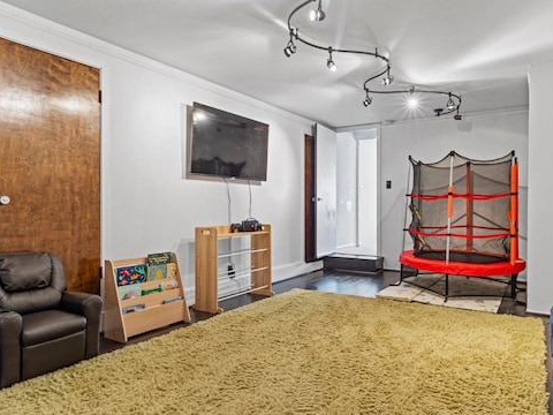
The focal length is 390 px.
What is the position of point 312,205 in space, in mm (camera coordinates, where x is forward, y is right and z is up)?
(6547, 623, 25)

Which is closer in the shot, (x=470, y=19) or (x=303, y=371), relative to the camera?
(x=303, y=371)

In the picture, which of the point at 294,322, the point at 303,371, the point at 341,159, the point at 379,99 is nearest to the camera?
the point at 303,371

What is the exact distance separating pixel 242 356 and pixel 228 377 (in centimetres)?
33

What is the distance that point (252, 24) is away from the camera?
3139 millimetres

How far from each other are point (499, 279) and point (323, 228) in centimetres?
278

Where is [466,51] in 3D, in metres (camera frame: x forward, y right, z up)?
(3.59, 1.79, 1.47)

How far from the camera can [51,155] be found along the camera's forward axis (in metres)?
3.22

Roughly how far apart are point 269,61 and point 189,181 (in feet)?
5.10

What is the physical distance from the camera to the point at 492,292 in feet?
15.2

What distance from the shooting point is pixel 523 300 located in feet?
14.1

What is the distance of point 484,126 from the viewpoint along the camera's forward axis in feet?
19.1

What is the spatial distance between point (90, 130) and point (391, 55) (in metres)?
2.84

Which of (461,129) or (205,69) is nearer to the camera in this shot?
(205,69)

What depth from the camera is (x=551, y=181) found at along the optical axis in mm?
3688

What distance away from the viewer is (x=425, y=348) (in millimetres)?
2819

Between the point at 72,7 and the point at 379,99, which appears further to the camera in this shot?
the point at 379,99

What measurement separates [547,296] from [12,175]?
4856mm

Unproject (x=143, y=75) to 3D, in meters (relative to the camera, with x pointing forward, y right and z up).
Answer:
(3.95, -1.30, 1.29)

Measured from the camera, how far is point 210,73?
14.3ft

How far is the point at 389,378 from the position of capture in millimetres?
2344

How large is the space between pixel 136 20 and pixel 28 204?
1.64m

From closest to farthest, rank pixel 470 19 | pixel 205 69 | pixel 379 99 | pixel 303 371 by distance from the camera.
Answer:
pixel 303 371, pixel 470 19, pixel 205 69, pixel 379 99
